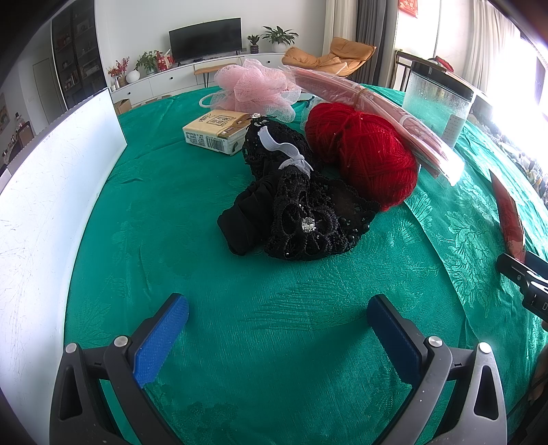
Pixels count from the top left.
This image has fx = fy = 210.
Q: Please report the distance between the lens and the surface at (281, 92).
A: 20.8 centimetres
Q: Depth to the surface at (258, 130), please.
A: 14.3 centimetres
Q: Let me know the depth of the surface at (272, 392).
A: 8.4 centimetres
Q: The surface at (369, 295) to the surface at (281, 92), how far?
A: 23.2 centimetres
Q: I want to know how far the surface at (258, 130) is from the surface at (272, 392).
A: 16.7 centimetres
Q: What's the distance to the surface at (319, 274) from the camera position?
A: 12.3 centimetres
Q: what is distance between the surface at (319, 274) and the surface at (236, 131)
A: 14.9 centimetres
